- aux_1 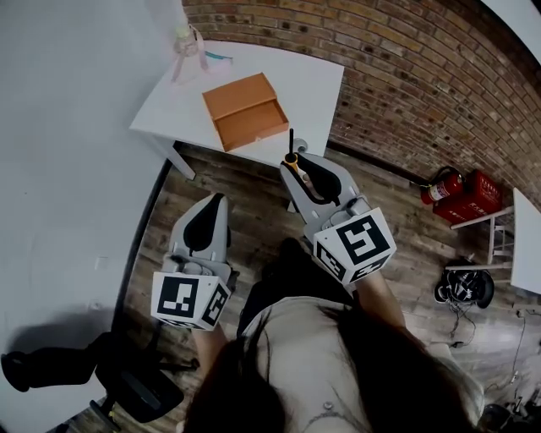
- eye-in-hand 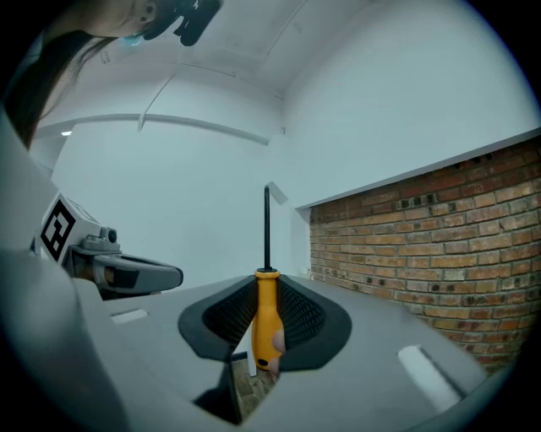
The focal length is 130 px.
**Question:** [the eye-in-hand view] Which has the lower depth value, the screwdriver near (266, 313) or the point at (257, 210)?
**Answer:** The screwdriver near (266, 313).

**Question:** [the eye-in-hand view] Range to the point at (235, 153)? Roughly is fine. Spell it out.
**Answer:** One thousand one hundred millimetres.

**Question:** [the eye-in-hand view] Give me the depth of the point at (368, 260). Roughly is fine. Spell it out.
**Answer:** Six hundred twenty-seven millimetres.

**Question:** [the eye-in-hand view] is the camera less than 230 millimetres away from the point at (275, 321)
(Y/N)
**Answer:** Y.

